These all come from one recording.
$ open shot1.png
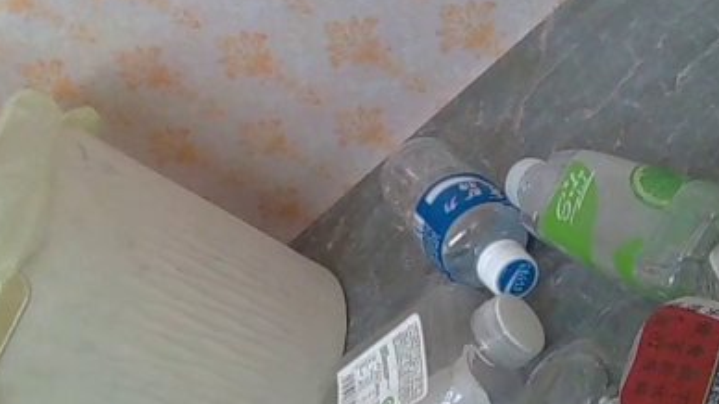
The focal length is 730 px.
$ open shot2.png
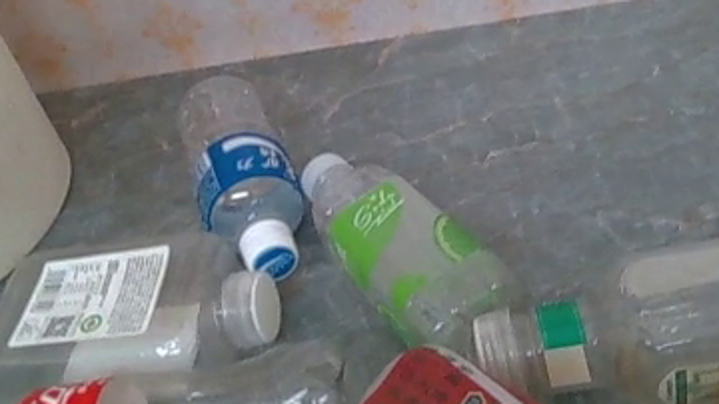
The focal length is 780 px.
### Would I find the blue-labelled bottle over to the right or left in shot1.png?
right

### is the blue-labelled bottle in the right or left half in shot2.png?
left

